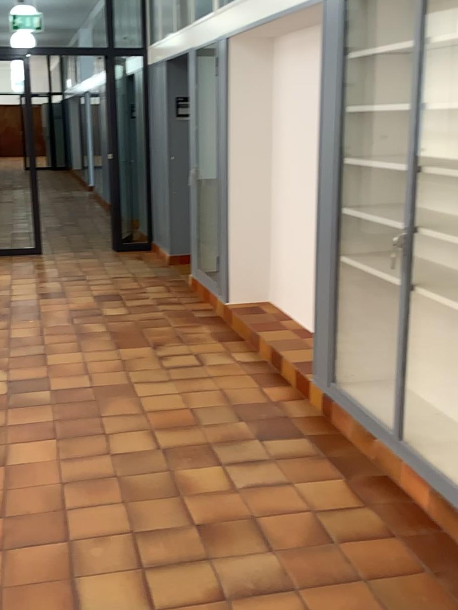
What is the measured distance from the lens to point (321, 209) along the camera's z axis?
409 centimetres

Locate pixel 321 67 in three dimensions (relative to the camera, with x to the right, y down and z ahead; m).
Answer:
(0.46, -1.19, 4.00)

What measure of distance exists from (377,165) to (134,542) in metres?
2.20

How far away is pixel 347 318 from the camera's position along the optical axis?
439cm

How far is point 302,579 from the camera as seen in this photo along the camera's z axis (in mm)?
2805

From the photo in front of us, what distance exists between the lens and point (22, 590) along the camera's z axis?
2700 mm

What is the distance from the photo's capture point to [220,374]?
196 inches

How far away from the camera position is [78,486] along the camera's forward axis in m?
3.47

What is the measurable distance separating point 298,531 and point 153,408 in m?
1.49

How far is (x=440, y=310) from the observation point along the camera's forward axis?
372cm

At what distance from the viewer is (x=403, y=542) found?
3.06m

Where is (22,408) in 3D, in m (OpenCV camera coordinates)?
(-1.16, 0.58, 4.39)

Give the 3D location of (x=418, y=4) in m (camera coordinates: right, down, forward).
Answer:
(0.79, -1.26, 3.35)

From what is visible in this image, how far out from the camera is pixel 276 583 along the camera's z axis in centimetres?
278
